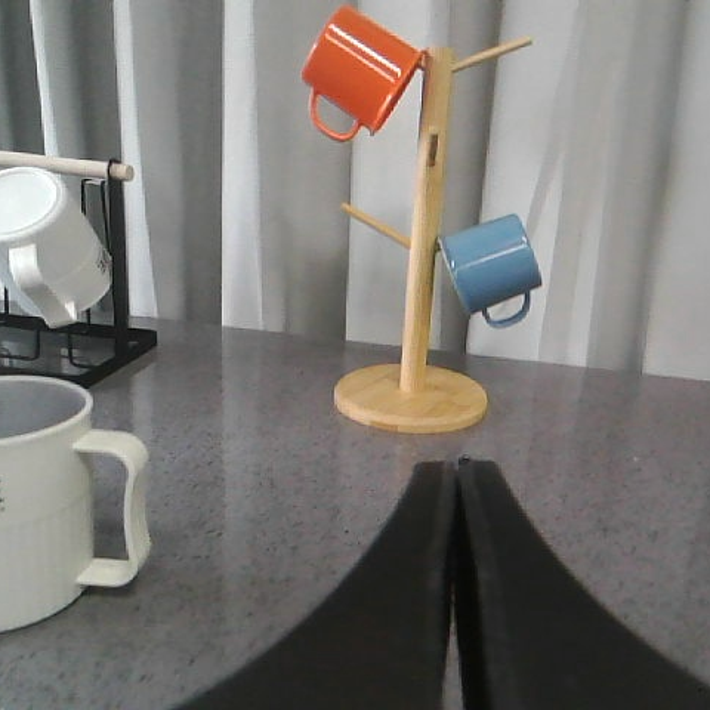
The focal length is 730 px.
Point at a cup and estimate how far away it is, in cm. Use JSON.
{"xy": [42, 562], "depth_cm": 33.2}
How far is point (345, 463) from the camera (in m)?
0.517
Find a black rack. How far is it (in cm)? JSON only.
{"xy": [85, 351], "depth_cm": 67.6}
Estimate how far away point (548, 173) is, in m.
0.701
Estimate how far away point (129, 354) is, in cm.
66.6
